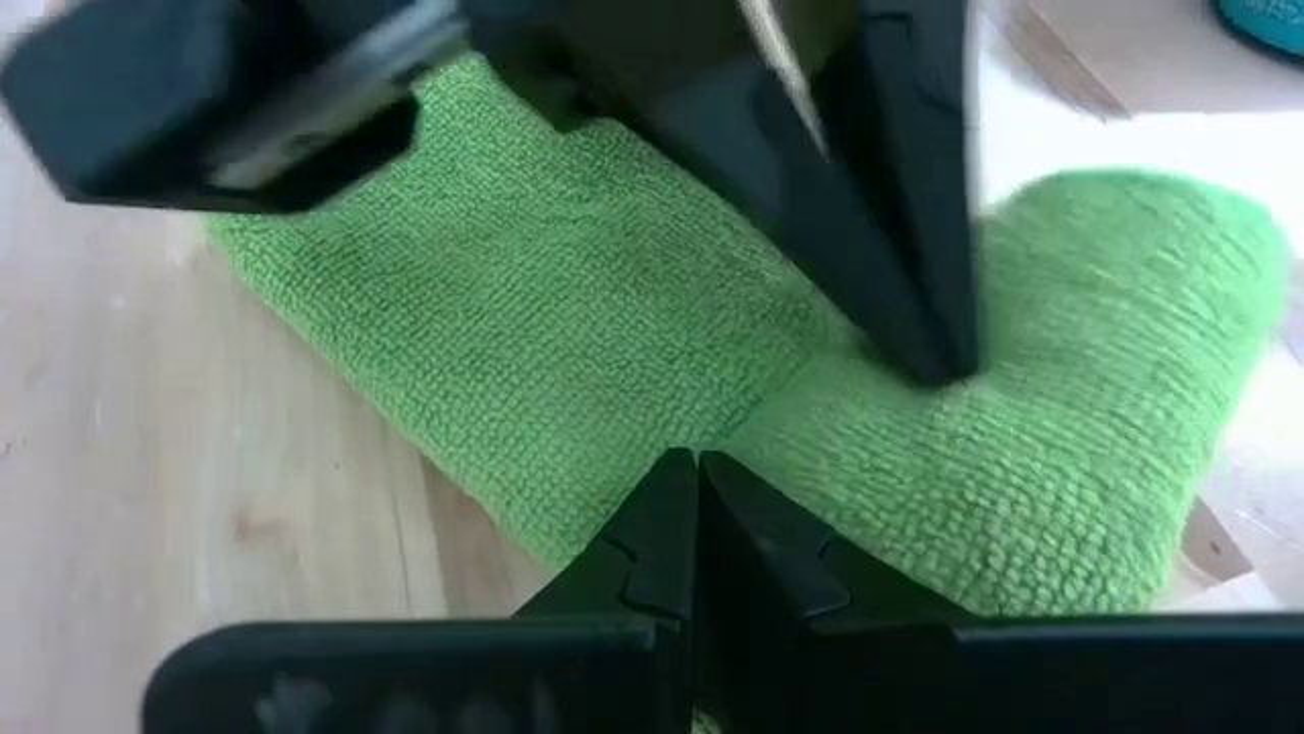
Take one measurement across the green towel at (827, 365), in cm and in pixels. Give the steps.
Actual size ≈ 17.3 cm
Edge pixels: (234, 265), (1217, 432)
Size in the image = √((1217 − 234)² + (432 − 265)²) = 997 px
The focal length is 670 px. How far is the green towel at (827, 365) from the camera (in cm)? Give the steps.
Distance = focal length × actual size ÷ size in the image = 670 × 17.3 ÷ 997 = 11.6 cm
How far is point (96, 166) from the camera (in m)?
0.073
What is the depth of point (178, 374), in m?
0.136
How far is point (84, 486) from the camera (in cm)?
12.6
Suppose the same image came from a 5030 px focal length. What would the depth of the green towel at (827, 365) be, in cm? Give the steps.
Distance = focal length × actual size ÷ size in the image = 5030 × 17.3 ÷ 997 = 87.3 cm
